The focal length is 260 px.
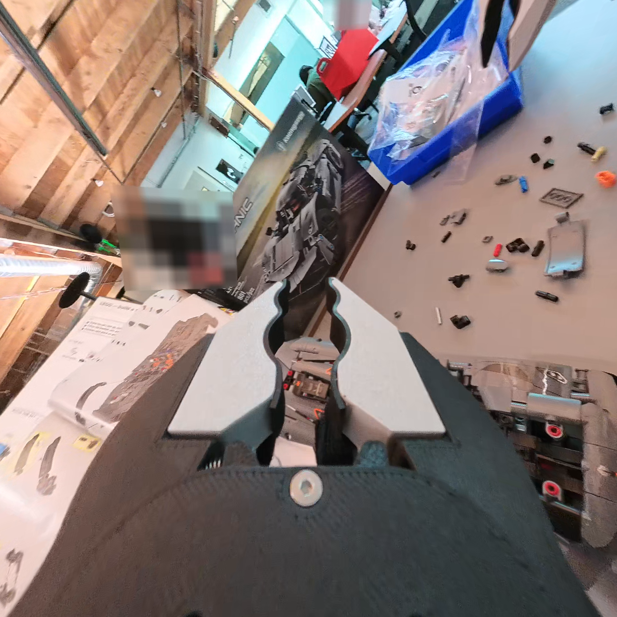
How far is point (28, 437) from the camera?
13.25 inches

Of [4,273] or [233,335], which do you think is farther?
[4,273]

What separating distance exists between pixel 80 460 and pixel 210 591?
1.301 ft

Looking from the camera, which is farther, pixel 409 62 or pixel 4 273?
pixel 4 273

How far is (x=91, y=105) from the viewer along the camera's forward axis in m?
3.947

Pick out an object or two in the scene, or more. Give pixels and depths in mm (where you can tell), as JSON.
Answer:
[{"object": "partly built grey Lego car", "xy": [500, 417]}, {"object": "instruction booklet", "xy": [100, 350], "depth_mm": 409}]

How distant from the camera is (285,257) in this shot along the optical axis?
20.47 inches

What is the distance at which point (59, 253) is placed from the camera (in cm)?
435.8

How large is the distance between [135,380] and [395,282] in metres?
0.396

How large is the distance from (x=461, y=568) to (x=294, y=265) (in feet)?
1.672

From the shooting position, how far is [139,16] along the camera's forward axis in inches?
136.60

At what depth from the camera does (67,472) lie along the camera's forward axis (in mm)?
300

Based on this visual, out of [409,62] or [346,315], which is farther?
[409,62]

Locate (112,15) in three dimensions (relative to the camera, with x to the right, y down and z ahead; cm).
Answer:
(-254.6, -380.5, 335.9)

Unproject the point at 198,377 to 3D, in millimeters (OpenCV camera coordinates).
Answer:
(-33, 20, 77)

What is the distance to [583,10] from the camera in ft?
1.176

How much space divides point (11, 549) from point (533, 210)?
0.657 meters

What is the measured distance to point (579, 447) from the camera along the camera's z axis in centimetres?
15.1
